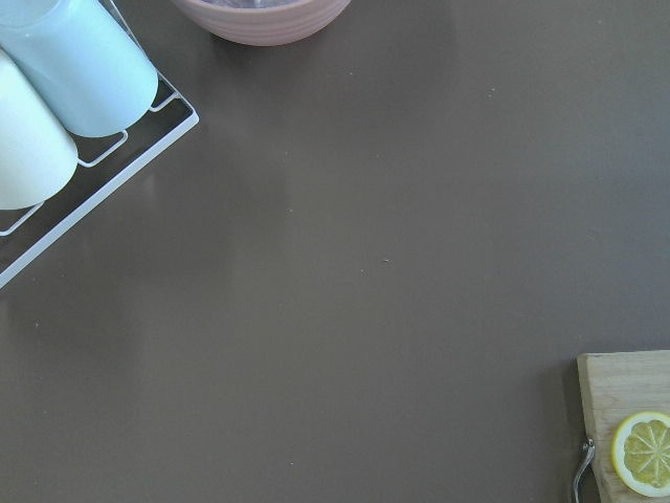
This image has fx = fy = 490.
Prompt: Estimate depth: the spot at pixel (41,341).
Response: 39.2 cm

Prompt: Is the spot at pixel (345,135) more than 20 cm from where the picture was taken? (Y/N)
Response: Y

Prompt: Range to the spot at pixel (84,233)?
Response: 41.1 cm

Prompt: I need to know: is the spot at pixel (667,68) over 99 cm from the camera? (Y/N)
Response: N

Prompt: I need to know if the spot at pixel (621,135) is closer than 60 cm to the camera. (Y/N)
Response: Y

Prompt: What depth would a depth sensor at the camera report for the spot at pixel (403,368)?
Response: 38.7 cm

